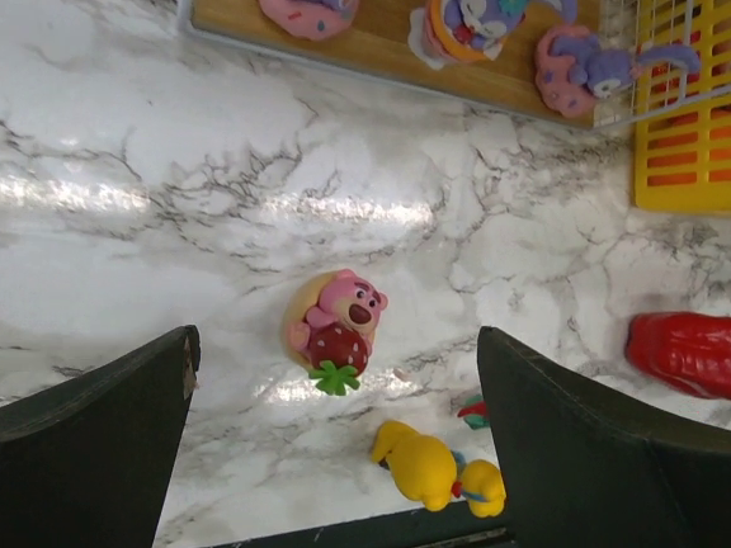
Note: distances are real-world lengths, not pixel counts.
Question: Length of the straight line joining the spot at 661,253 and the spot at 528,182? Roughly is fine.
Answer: Roughly 16 centimetres.

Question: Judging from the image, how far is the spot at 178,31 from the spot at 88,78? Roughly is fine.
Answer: Straight line: 5 centimetres.

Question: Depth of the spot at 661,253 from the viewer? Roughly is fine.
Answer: The spot at 661,253 sits about 43 centimetres away.

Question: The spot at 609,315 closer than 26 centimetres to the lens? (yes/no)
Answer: no

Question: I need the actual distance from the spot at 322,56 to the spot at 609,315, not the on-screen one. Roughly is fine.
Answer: That's roughly 30 centimetres.

